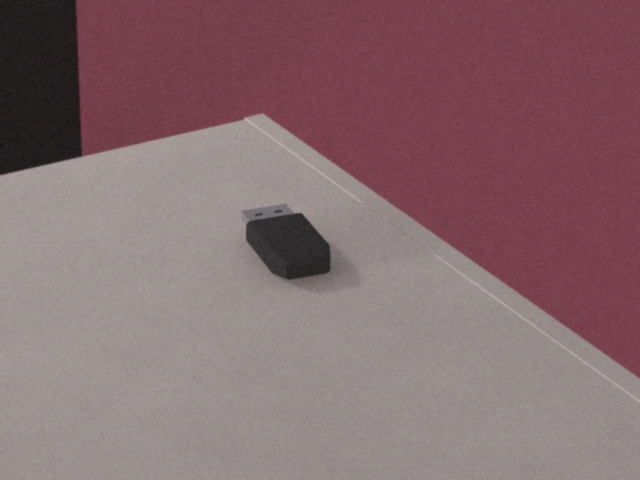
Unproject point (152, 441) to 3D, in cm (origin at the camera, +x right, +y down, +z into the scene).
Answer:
(-4.1, 4.9, 45.0)

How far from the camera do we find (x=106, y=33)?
144.89 inches

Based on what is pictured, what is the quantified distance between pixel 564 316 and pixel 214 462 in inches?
91.59

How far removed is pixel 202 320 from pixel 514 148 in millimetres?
2780

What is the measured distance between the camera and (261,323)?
0.501 meters

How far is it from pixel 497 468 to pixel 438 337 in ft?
0.201

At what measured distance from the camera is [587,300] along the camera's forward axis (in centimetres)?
278.1

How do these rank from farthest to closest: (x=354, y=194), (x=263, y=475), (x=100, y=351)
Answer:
(x=354, y=194), (x=100, y=351), (x=263, y=475)

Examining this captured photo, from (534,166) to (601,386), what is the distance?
8.963 ft

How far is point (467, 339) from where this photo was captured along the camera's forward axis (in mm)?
497

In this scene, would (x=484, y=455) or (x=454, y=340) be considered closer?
(x=484, y=455)

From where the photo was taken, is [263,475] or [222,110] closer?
[263,475]

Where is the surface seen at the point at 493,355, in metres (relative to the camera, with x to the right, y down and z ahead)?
(0.046, 0.030, 0.490)

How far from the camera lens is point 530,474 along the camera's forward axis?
1.451ft

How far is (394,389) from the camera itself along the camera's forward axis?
0.474 metres

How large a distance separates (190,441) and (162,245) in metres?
0.101

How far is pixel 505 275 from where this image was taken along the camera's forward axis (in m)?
2.843

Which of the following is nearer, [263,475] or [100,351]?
[263,475]

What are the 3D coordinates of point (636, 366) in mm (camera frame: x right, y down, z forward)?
(445, 178, 2618)

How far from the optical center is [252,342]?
0.493 m

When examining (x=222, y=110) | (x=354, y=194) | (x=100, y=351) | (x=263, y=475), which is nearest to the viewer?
(x=263, y=475)

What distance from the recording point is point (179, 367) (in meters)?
0.481

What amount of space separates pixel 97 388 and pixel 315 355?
0.058m
